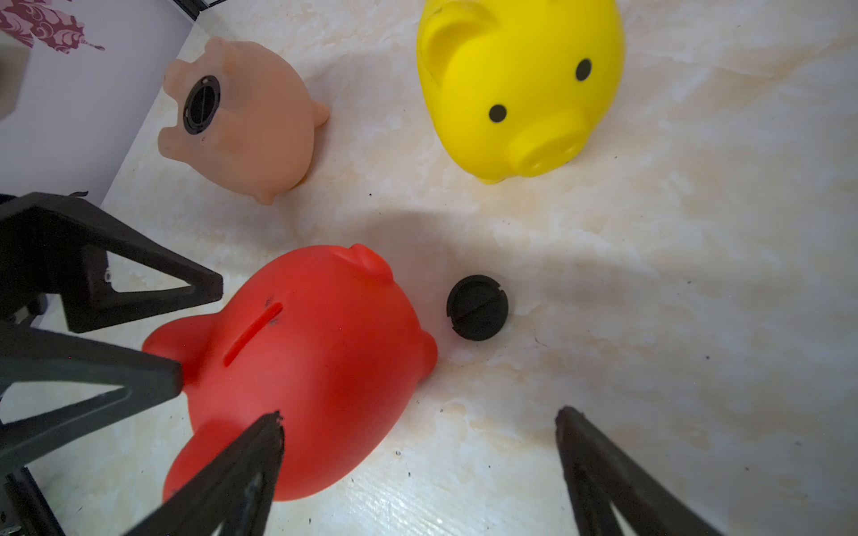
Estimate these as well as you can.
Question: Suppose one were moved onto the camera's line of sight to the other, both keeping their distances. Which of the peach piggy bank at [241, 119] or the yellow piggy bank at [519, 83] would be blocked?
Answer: The peach piggy bank.

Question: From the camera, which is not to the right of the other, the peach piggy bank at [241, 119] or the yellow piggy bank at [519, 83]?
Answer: The peach piggy bank.

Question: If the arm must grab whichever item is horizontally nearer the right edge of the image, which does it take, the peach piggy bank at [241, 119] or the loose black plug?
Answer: The loose black plug.

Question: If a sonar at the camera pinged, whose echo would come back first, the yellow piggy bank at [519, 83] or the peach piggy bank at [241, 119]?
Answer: The yellow piggy bank.

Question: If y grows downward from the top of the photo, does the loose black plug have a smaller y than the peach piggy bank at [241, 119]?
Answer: No.

